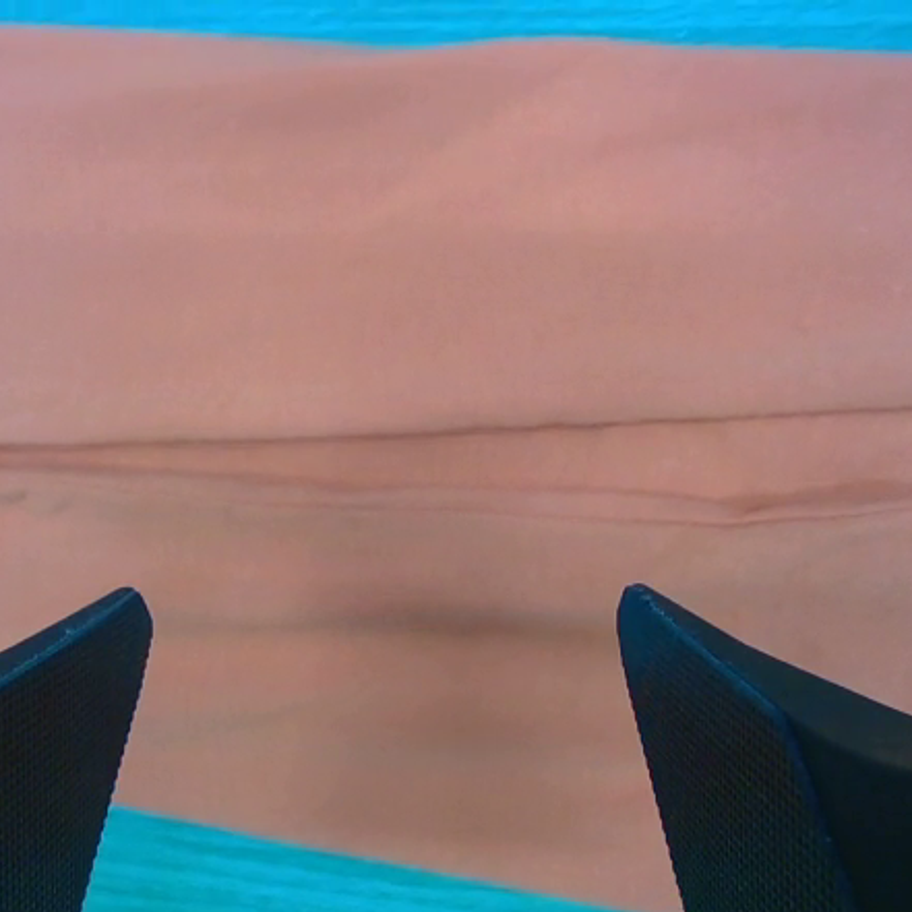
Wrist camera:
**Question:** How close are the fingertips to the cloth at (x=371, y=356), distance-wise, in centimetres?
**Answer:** 9.3 cm.

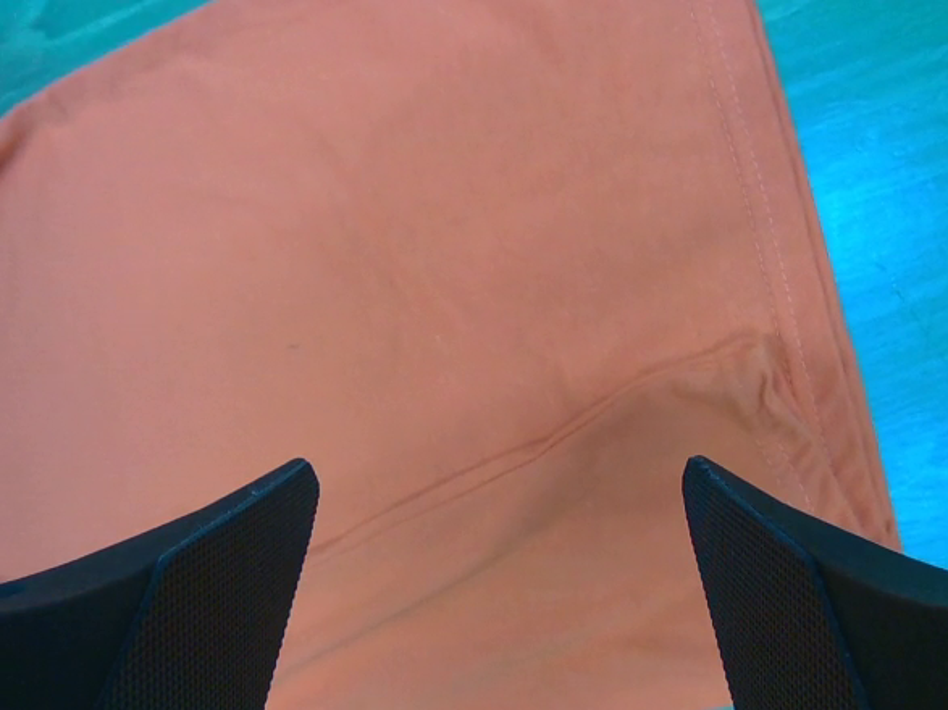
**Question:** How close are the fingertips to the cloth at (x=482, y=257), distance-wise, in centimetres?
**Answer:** 11.5 cm.

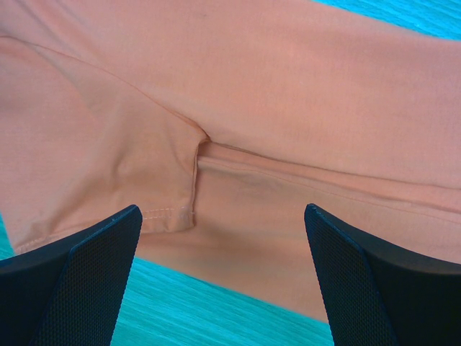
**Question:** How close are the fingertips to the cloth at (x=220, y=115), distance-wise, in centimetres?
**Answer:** 8.9 cm.

